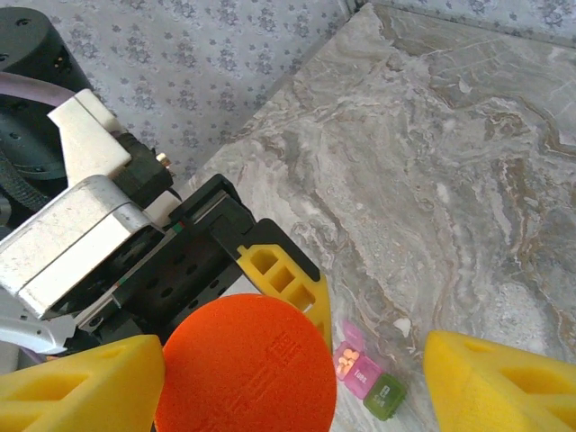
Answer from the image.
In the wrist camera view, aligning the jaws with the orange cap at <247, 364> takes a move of 12 millimetres left and 3 millimetres down.
